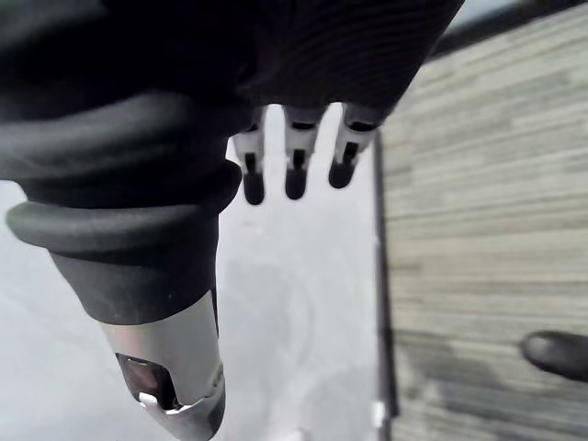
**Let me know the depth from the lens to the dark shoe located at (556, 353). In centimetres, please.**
43.2

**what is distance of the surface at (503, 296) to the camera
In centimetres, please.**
49.3

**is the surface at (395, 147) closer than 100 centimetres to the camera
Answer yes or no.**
Yes.

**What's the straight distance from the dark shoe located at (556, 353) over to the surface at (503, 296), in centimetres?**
10.7

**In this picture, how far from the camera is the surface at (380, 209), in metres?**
0.653

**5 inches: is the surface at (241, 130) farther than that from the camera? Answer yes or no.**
No.

